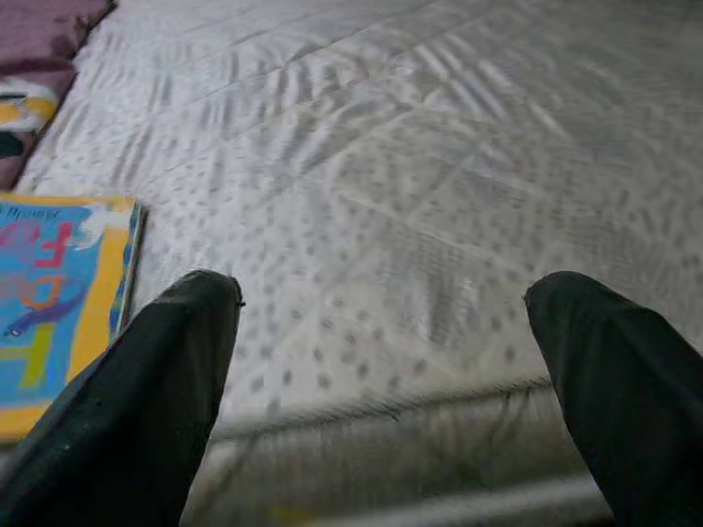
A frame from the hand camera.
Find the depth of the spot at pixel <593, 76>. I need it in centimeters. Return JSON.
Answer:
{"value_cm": 57.1}
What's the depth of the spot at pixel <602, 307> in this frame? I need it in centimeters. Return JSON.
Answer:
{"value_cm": 7.7}
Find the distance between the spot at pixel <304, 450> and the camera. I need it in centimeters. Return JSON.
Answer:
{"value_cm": 22.5}
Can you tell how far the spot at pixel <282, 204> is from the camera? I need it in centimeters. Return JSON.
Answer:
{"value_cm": 35.3}
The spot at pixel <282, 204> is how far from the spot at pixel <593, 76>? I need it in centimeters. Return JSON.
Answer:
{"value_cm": 46.4}
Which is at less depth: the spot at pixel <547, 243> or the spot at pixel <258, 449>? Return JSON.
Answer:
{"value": "spot at pixel <258, 449>"}
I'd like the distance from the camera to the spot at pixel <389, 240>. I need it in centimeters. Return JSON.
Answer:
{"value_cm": 32.5}
